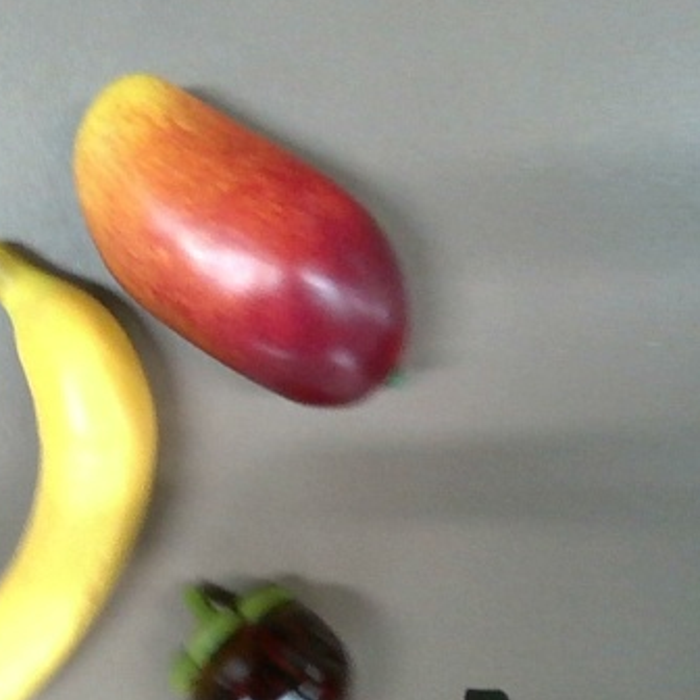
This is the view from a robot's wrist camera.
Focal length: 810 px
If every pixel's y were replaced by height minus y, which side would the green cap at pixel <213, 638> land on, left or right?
left
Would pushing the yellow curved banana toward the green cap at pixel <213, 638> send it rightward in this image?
yes
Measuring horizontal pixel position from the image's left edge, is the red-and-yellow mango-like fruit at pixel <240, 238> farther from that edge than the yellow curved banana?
yes
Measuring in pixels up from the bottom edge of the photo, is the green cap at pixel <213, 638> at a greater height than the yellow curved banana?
no
